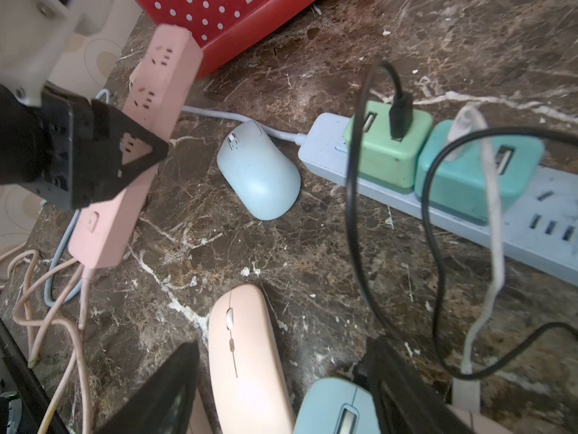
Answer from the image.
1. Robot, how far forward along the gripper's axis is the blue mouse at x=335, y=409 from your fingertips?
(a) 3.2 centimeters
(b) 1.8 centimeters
b
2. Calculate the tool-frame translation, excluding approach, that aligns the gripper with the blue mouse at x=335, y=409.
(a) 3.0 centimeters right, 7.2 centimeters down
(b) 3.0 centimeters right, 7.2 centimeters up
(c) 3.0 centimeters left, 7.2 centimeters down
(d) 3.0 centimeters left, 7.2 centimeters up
a
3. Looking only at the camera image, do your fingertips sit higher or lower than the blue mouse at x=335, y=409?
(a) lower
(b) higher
b
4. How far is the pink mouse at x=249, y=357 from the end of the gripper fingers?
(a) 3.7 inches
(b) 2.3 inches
a
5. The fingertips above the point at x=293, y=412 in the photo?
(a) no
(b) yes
b
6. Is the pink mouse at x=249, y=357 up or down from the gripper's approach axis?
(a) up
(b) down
b
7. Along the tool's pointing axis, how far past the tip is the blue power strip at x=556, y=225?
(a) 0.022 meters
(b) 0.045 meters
b
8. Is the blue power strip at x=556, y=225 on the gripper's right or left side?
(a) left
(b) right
b
